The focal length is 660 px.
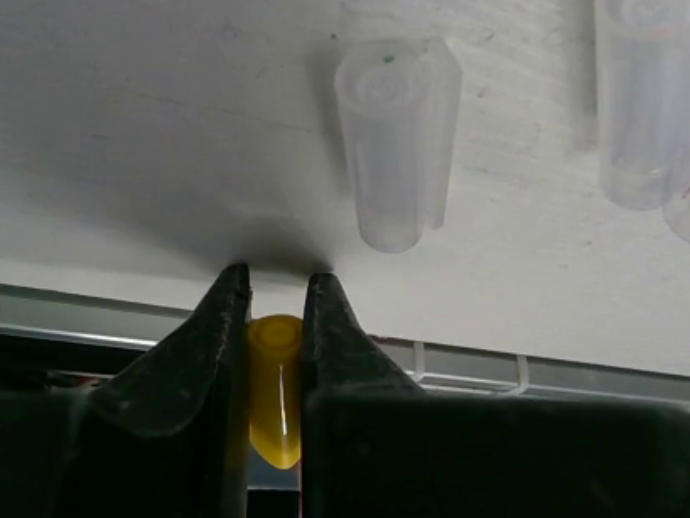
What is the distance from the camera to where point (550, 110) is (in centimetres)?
9.2

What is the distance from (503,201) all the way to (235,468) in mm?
63

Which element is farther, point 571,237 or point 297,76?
point 571,237

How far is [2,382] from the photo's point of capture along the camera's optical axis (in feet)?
0.683

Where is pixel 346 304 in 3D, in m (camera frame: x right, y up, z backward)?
(0.000, -0.008, -0.120)

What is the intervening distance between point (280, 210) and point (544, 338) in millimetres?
111

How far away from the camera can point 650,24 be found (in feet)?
0.232

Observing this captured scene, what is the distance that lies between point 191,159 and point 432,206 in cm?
4.2

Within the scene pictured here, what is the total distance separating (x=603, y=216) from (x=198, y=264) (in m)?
0.082

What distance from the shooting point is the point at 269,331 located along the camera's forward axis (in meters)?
0.127

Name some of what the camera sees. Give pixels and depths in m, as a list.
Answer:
- small yellow pen cap (275, 383): 0.125 m

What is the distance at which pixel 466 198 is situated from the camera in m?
0.116

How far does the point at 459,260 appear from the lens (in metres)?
0.142

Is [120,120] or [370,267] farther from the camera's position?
[370,267]

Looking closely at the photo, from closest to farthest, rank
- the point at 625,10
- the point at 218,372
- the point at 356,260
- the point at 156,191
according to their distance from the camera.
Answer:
the point at 625,10, the point at 218,372, the point at 156,191, the point at 356,260

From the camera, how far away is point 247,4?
0.235 feet

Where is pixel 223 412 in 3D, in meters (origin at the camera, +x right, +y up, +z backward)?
(-0.016, -0.021, -0.090)

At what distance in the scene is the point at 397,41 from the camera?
7.8 cm
